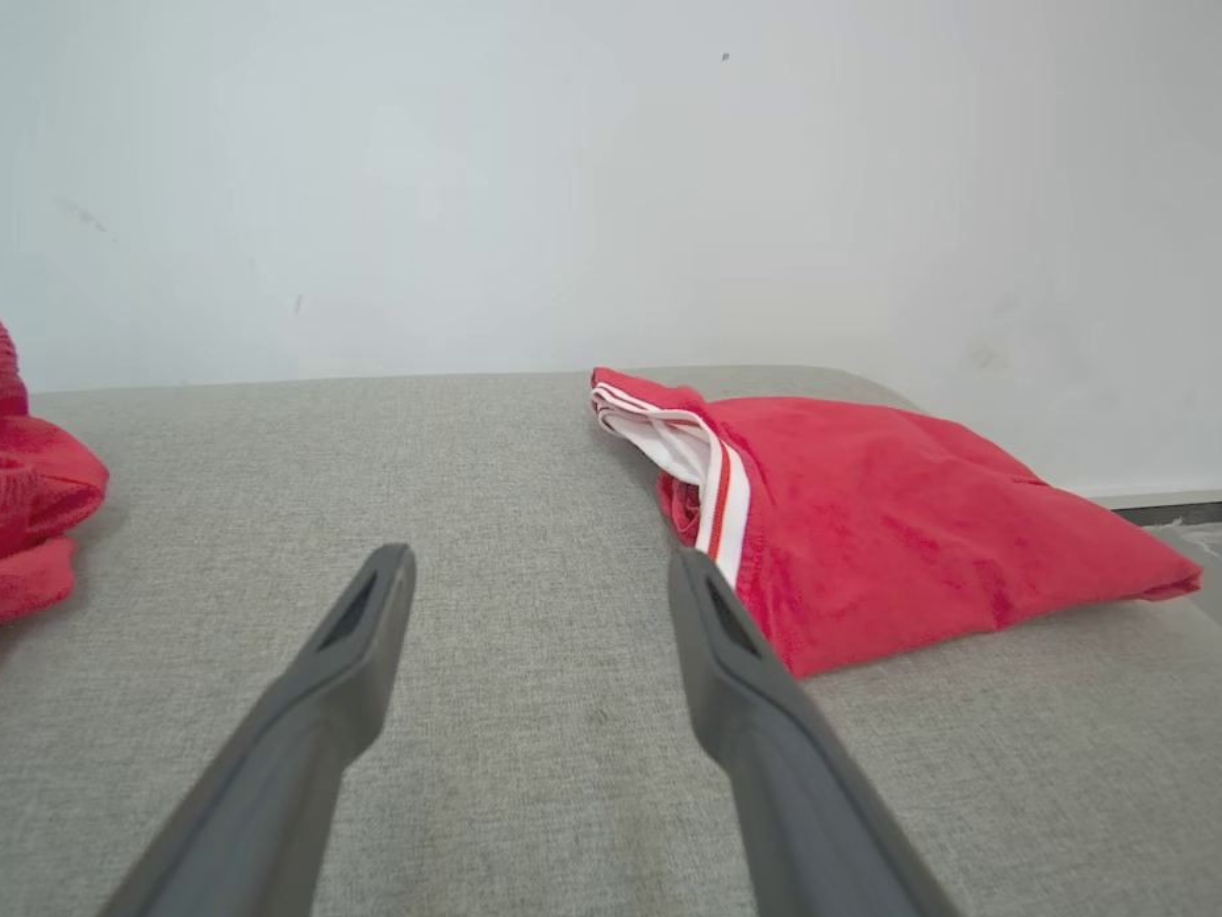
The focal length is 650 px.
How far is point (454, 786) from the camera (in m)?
0.176
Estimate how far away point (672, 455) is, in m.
0.266
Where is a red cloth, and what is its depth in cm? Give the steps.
Pixel: (887, 537)
Opposite edges: (669, 518), (1193, 589)
Apparent span = √((1193 - 669)² + (589 - 518)²) = 529 px
True span ≈ 20.4 cm
Distance = focal length × true span / apparent span = 650 × 20.4 / 529 = 25.1 cm
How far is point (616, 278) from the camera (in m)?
0.604
